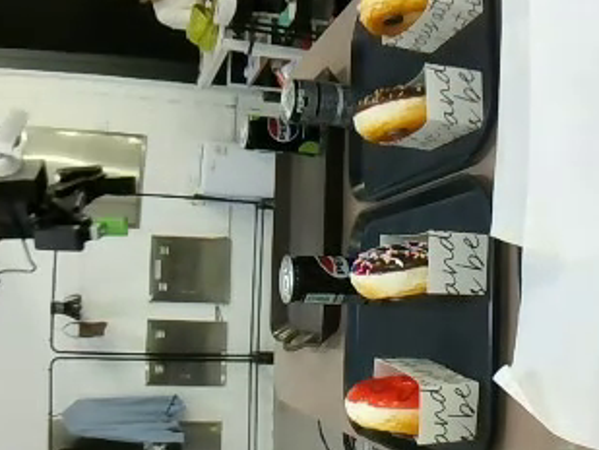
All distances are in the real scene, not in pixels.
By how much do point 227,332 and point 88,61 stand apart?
6.515ft

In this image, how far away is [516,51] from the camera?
495 mm

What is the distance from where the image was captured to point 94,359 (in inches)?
165.43

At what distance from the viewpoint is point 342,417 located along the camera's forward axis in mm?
867

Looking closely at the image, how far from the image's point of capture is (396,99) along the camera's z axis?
595mm

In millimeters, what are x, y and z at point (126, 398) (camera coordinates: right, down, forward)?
(-1093, 1073, 4223)

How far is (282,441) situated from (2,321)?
189.3 cm

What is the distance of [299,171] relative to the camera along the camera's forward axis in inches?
43.10

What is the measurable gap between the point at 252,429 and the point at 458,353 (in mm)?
3946

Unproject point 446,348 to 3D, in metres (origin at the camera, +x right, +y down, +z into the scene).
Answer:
(0.135, 0.113, 0.628)

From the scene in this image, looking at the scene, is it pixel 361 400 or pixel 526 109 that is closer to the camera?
pixel 526 109

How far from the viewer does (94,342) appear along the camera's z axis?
4.212 metres

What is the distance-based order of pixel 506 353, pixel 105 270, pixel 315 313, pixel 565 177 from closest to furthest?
pixel 565 177
pixel 506 353
pixel 315 313
pixel 105 270

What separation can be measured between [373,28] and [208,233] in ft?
12.661

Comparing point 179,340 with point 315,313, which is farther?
point 179,340

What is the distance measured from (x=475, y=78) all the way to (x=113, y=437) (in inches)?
159.28

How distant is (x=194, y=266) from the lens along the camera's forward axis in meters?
4.392

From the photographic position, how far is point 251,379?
14.393ft

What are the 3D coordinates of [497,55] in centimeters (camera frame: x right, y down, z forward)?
(16.6, -14.6, 57.0)

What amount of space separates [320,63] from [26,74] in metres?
3.781

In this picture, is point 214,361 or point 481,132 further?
point 214,361

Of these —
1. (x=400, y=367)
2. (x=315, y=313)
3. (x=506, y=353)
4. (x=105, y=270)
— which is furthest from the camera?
(x=105, y=270)

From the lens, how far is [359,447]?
106.0cm
